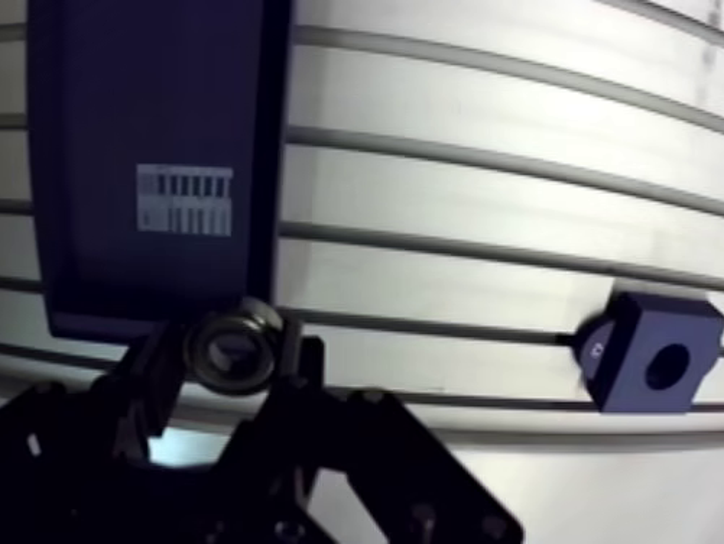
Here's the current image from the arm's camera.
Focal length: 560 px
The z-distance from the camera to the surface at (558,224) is 29.2cm.
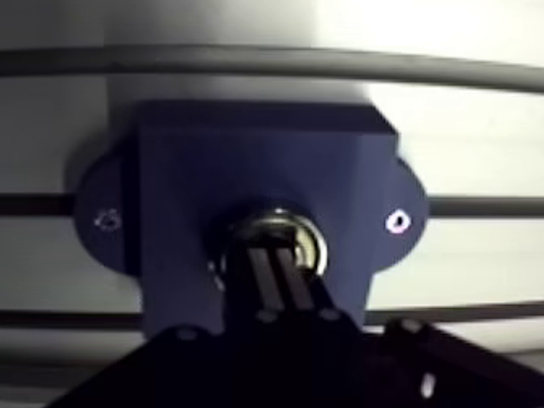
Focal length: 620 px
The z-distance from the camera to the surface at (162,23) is 17.5cm.
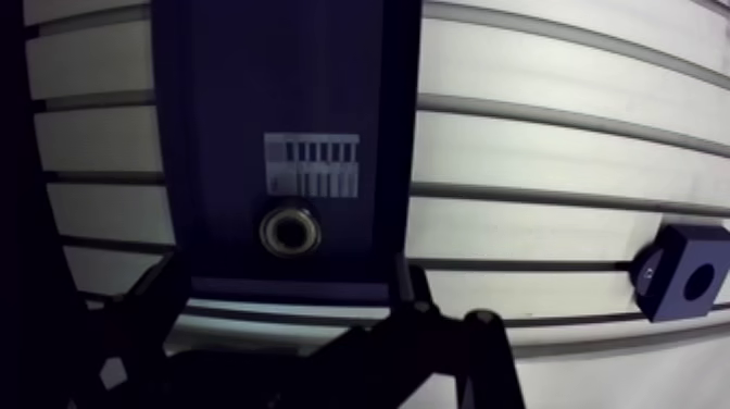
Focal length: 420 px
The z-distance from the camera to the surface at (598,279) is 26.7cm.
